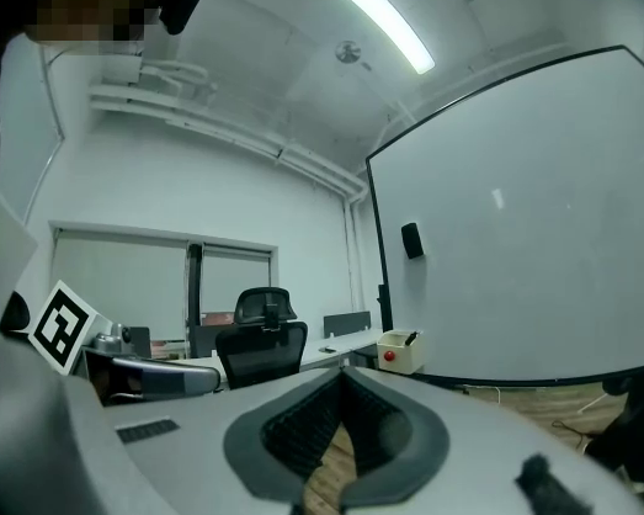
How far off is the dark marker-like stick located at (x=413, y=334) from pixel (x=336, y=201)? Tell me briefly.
It comes to 2.67 m.
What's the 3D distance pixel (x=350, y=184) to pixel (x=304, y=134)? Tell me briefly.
Somewhere around 0.98 m.
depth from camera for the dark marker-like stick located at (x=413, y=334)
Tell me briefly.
I'd say 0.44 m.
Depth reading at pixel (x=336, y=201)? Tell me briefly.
Its depth is about 2.88 m.
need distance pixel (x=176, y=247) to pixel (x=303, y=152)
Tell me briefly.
Straight line: 1.66 m.
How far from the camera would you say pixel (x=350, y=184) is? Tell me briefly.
Roughly 2.72 m from the viewpoint.
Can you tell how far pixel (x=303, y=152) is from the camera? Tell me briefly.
Roughly 2.04 m from the viewpoint.
